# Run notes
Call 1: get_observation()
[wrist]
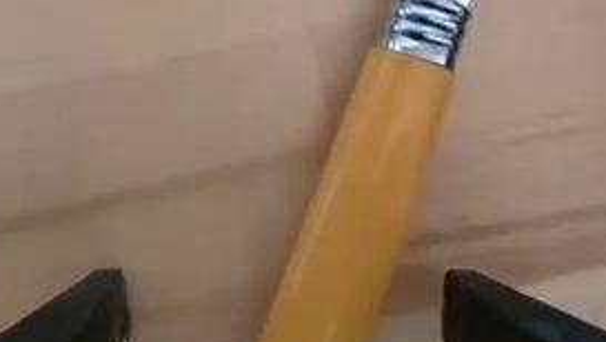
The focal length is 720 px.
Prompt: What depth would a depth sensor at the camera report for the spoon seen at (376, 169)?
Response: ~10.6 cm

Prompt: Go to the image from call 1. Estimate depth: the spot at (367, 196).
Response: ~10.6 cm

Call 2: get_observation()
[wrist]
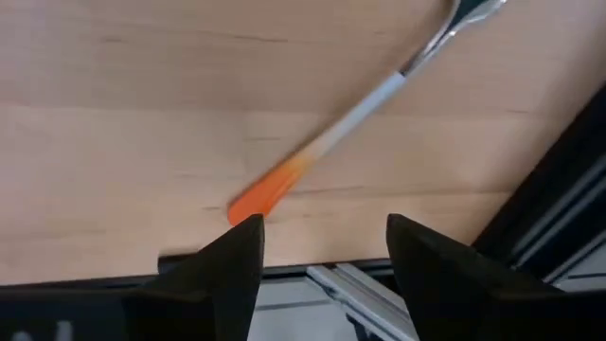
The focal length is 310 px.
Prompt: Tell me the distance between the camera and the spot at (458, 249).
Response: ~7.7 cm

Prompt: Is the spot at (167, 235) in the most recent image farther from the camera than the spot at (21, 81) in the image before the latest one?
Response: yes

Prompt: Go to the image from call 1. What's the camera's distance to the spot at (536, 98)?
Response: ~11.7 cm

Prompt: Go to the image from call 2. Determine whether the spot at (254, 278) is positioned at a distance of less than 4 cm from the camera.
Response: no

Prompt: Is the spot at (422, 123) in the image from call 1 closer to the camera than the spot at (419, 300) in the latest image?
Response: no

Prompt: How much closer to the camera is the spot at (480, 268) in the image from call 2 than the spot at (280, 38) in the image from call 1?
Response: 4.1 cm

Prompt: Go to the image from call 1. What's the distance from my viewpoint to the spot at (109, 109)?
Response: ~10.6 cm

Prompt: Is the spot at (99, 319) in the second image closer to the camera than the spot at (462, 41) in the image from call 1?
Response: yes

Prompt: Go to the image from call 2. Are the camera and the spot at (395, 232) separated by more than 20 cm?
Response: no

